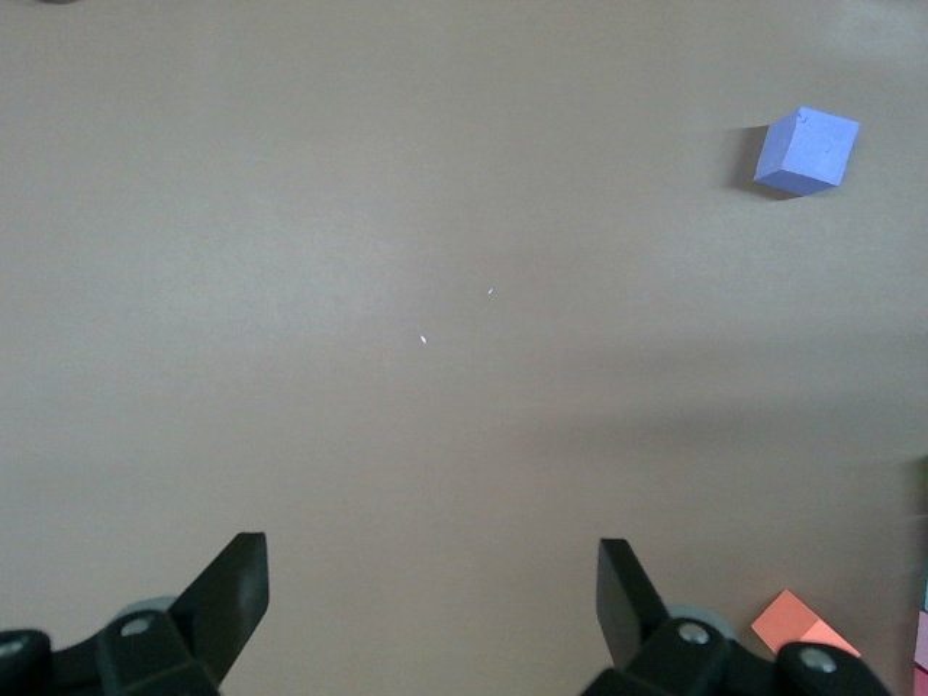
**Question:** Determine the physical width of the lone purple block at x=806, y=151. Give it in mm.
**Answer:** 82

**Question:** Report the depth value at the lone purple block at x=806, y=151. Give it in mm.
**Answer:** 535

